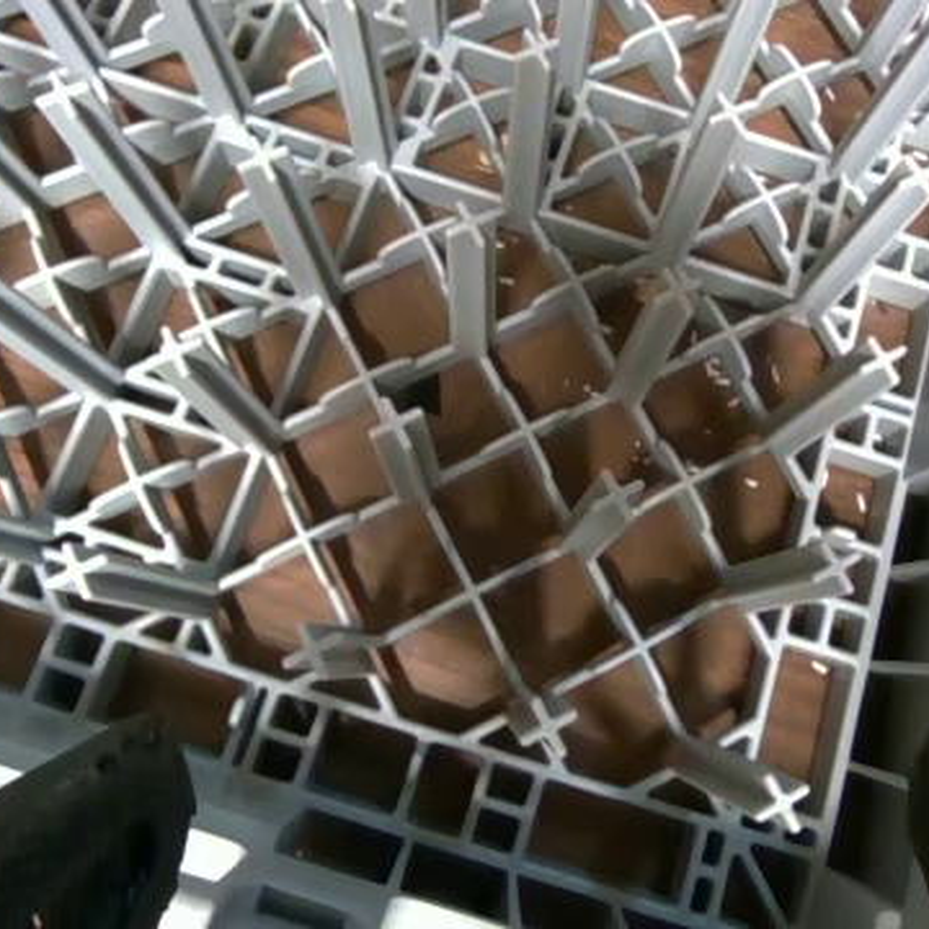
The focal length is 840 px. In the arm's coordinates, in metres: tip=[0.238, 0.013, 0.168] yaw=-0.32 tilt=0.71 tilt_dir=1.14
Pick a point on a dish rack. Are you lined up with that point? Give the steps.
Dish rack: pixel (489, 388)
Where the gripper would land, going straight down: (493, 708)
Offset right in the picture ≈ -0.003 m
Offset up in the picture ≈ 0.104 m
Picture right, in the arm's axes = (cos(yaw), sin(yaw)) = (cos(-0.32), sin(-0.32)) = (0.949, -0.315)
Picture up, in the arm's axes = (-sin(yaw), cos(yaw)) = (0.315, 0.949)
Move = offset right × picture right + offset up × picture up = -0.003 × (0.949, -0.315) + 0.104 × (0.315, 0.949) = (0.030, 0.100) m
Target = tip + move = (0.238, 0.013) + (0.030, 0.100) = (0.268, 0.113) m
Distance to move = √(0.030² + 0.100²) = 0.104 m
Lined up (within 0.02 m)? 0.104 ≥ 0.02, so no
